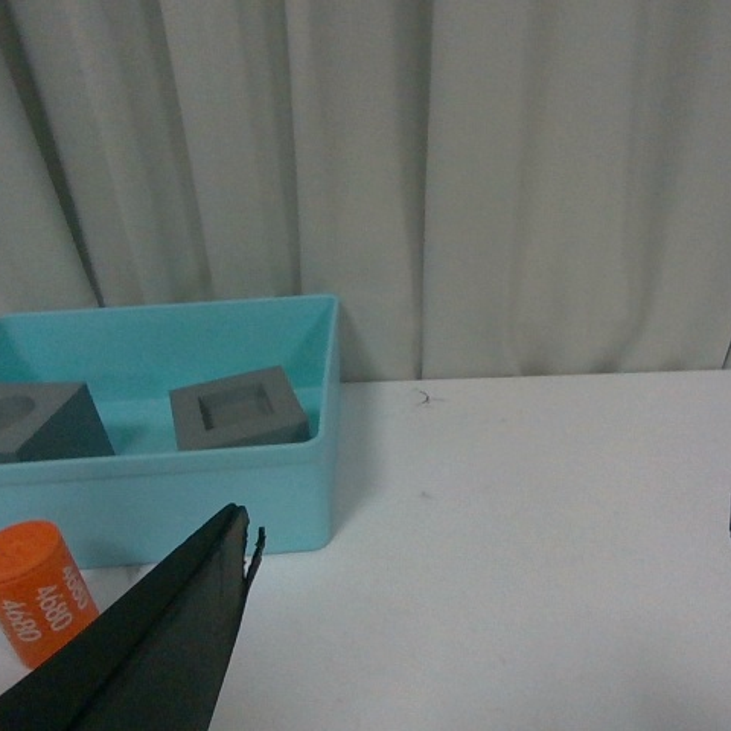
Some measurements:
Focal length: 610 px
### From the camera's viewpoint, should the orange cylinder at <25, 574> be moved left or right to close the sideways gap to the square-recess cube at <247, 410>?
right

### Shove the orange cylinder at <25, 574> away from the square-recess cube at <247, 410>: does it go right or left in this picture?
left

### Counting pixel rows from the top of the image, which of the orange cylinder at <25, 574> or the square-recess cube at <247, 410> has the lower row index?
the square-recess cube

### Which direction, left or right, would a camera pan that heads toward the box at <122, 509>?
left

